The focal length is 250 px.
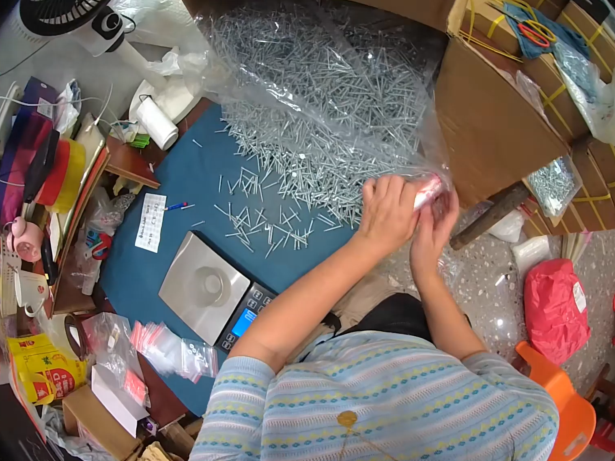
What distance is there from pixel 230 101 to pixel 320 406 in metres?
0.51

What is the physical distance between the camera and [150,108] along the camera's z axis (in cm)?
45.6

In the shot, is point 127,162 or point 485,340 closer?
point 127,162

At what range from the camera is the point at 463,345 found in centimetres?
32.2

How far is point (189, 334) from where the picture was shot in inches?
17.65

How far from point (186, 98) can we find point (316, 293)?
519 millimetres

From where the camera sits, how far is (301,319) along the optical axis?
12.03 inches

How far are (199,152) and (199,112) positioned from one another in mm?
110

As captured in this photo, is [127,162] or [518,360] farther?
[518,360]

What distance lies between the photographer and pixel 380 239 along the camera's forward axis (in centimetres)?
33.2

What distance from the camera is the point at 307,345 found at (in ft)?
1.37

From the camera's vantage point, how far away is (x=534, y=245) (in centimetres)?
72.9

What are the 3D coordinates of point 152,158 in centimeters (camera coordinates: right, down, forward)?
(-38.7, -17.4, 51.3)

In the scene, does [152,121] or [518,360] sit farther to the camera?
[518,360]

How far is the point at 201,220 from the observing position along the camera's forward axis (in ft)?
1.54

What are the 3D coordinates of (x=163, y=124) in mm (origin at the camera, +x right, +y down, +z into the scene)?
(-338, -242, 469)

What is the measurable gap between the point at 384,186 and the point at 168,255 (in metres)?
0.45

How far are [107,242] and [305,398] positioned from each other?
0.60 m

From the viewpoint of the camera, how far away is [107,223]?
18.32 inches

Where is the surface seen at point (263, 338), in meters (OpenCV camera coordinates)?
(-0.057, 0.135, 0.289)

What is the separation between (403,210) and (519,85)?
0.48 m
